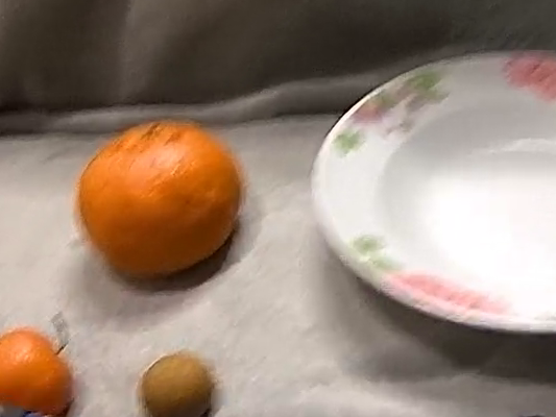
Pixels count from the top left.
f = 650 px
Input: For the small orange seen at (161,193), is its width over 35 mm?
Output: Yes
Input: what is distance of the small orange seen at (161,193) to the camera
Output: The z-distance from the camera to the small orange seen at (161,193) is 250 mm.
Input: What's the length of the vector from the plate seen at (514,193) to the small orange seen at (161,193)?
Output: The estimated distance from the small orange seen at (161,193) to the plate seen at (514,193) is 151 mm.
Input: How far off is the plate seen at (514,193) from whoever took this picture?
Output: The camera sees the plate seen at (514,193) at a depth of 268 mm.
